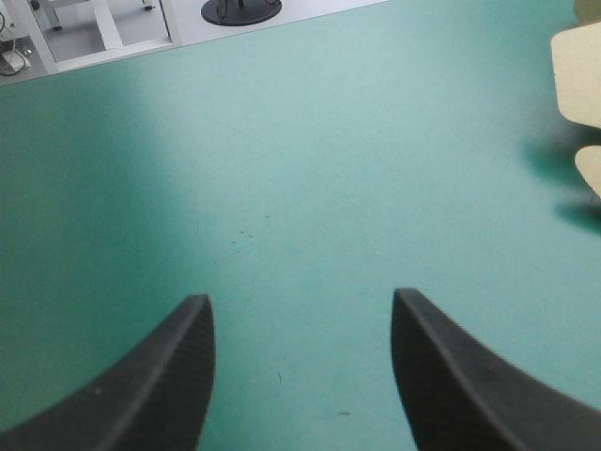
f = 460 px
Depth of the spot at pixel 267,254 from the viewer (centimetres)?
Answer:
42.1 centimetres
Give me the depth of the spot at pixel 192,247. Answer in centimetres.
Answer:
43.3 centimetres
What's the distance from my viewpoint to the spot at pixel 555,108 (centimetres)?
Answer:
55.4 centimetres
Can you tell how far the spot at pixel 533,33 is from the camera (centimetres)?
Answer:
69.2 centimetres
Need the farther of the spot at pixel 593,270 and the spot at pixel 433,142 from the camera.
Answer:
the spot at pixel 433,142
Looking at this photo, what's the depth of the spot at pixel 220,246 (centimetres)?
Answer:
43.2 centimetres
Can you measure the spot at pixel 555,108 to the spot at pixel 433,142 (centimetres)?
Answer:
16.1 centimetres
